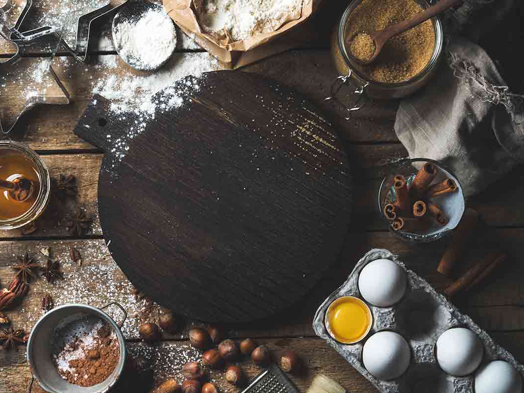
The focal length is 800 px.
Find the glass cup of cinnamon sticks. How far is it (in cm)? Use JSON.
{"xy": [420, 199], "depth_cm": 75.7}
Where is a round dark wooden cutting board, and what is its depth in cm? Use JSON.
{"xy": [222, 196], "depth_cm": 78.8}
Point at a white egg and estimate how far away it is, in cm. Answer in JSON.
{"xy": [382, 283], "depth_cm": 71.6}
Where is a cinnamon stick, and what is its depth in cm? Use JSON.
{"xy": [458, 241], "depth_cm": 77.6}
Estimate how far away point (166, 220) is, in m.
0.79
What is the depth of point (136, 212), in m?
0.79
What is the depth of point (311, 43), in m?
0.81
